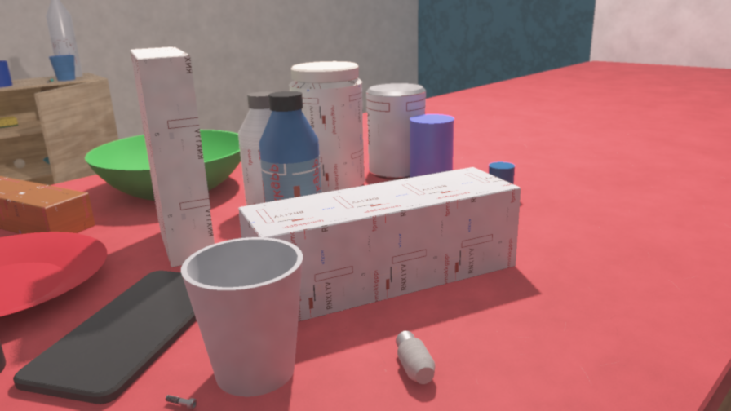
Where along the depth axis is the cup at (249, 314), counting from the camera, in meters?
0.315 m, roughly.

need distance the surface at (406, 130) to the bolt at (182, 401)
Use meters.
They're about 0.450 m apart.

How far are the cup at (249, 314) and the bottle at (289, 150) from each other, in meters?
That's roughly 0.217 m.

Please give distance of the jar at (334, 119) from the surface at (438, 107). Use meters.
Roughly 0.566 m.

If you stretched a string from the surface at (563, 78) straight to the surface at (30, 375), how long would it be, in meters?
My estimate is 1.394 m.

